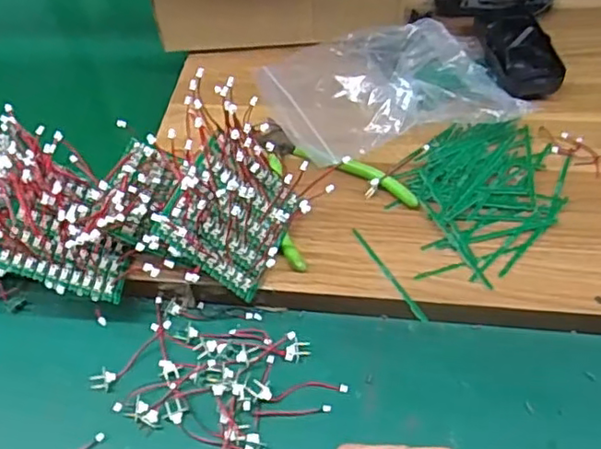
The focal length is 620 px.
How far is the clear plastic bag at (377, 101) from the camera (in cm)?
50.6
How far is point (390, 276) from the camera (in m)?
0.42
